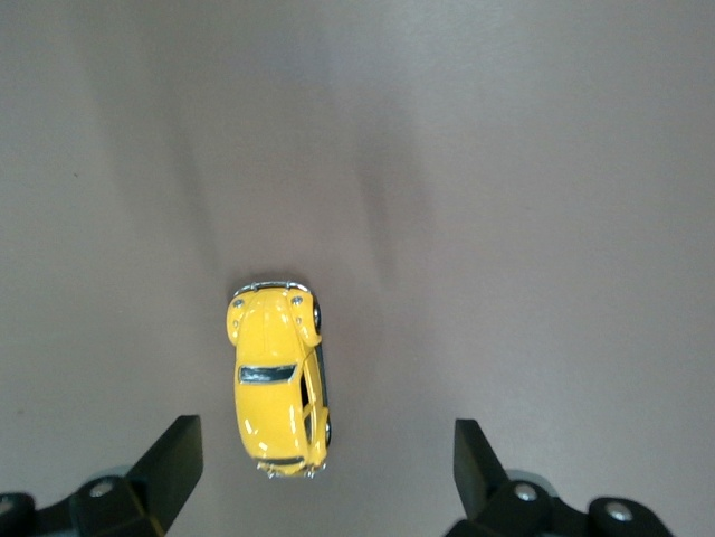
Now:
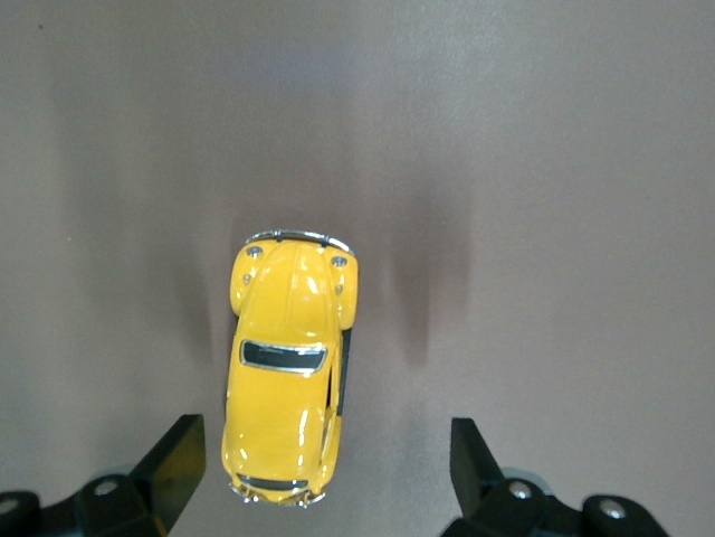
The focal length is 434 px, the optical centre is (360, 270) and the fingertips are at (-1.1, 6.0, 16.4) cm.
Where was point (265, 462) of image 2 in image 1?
[272, 447]
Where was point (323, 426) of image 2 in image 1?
[303, 417]
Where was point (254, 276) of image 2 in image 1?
[240, 321]
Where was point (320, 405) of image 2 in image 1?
[297, 404]
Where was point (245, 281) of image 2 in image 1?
[235, 325]
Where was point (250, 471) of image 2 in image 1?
[264, 455]
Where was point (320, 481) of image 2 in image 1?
[317, 456]
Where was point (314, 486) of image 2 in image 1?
[313, 459]
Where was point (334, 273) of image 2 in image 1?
[294, 309]
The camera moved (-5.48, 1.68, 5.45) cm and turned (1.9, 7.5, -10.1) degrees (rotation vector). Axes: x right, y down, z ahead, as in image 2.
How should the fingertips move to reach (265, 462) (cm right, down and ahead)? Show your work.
Same point in image 1: (272, 447)
Lens distortion: small
Without the rotation = (272, 447) rotated by (-1.9, -7.5, 10.1) degrees = (176, 447)
Disparity in x = 176 - 265 = -89 px
Pixels from centre = 176 - 360 = -184 px
Depth = (focal length · move right - pixels from centre · move ahead) / disparity = (434 · (-5.48) - (-184) · 5.45) / (-89) = (-2378.32 - (-1002.8)) / (-89) = -1375.52 / (-89) = 15.5 cm
Right of the camera = (x - centre x) · depth / focal length = (265 - 360) · 15.5 / 434 = -3.4 cm
Down from the camera = (y - centre y) · depth / focal length = (462 - 270) · 15.5 / 434 = 6.9 cm
From the fingertips = (right, down, depth) - fingertips = (-3.4, 6.9, 15.5) - (-1.1, 6.0, 16.4) = (-2.3, 0.9, -0.9) cm
Is that point where the fingertips would close? maybe
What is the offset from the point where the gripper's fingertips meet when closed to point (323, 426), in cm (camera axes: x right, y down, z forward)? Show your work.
Same point in image 1: (303, 417)
Lens distortion: small
Without the rotation = (303, 417) rotated by (-1.9, -7.5, 10.1) degrees = (215, 420)
Disparity in x = 215 - 323 = -108 px
Pixels from centre = 215 - 360 = -145 px
Depth = (focal length · move right - pixels from centre · move ahead) / disparity = (434 · (-5.48) - (-145) · 5.45) / (-108) = (-2378.32 - (-790.25)) / (-108) = -1588.07 / (-108) = 14.7 cm
Right of the camera = (x - centre x) · depth / focal length = (323 - 360) · 14.7 / 434 = -1.3 cm
Down from the camera = (y - centre y) · depth / focal length = (426 - 270) · 14.7 / 434 = 5.3 cm
From the fingertips = (right, down, depth) - fingertips = (-1.3, 5.3, 14.7) - (-1.1, 6.0, 16.4) = (-0.2, -0.7, -1.7) cm
Is that point where the fingertips would close? yes
